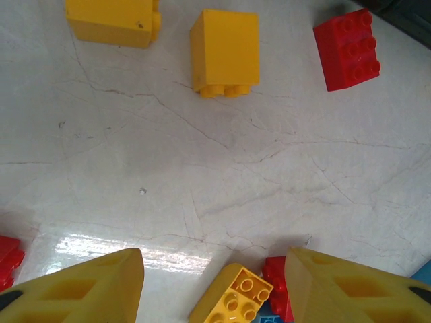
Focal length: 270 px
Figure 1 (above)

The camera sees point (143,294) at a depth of 17.6 centimetres.
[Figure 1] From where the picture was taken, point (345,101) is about 20.7 centimetres away.
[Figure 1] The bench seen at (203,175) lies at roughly 17.9 centimetres from the camera.
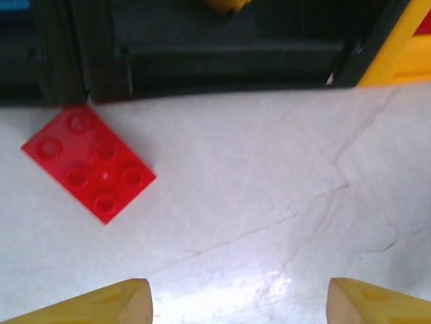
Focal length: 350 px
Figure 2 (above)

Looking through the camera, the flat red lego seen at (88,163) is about 15.4 centimetres away.
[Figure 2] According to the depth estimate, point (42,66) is 12.1 centimetres from the camera.
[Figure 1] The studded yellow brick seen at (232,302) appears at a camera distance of 17.6 centimetres.
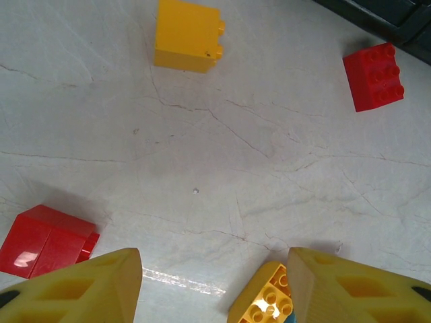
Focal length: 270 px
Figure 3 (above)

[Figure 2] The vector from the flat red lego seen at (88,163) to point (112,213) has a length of 2.5 centimetres.
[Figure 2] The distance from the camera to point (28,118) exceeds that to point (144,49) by 3.5 centimetres.
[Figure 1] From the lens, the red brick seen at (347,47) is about 17.6 centimetres away.
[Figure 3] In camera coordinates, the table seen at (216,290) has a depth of 20.3 centimetres.
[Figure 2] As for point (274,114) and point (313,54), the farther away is point (274,114).
